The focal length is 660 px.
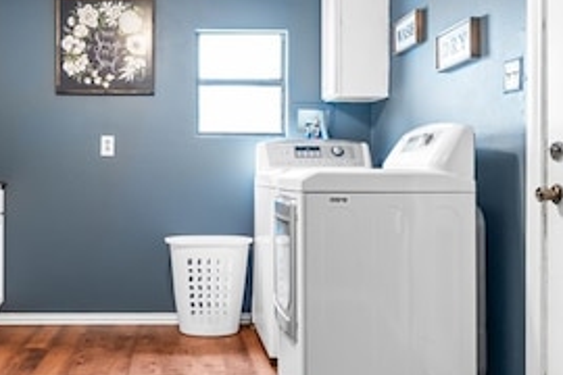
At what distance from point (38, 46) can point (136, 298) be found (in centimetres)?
162

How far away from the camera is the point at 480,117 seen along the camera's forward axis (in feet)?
8.89

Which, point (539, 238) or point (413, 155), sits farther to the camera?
point (413, 155)

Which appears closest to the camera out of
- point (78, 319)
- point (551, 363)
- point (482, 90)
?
point (551, 363)

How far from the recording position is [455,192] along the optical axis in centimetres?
244

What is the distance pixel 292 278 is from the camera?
251 centimetres

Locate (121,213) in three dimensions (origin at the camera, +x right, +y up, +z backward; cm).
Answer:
(-96, -16, -385)

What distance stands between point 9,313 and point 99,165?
3.37 feet

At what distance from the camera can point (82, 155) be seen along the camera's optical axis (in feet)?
12.5

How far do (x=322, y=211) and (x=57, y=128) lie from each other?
209 cm

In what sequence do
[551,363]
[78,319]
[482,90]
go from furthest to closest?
[78,319] → [482,90] → [551,363]

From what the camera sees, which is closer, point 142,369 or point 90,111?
point 142,369

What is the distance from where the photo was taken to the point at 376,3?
380 cm

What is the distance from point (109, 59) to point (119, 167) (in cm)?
65

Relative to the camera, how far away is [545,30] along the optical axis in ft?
7.34

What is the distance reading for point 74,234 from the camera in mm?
3802

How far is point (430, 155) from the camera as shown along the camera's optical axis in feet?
8.36

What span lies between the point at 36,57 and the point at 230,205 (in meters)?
1.47

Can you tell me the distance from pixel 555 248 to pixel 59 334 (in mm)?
2592

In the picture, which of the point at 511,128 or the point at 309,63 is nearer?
the point at 511,128

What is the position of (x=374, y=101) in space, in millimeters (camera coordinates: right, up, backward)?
(526, 514, -4005)

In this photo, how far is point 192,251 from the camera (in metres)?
3.60

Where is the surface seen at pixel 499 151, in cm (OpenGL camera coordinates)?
(78, 14, -255)
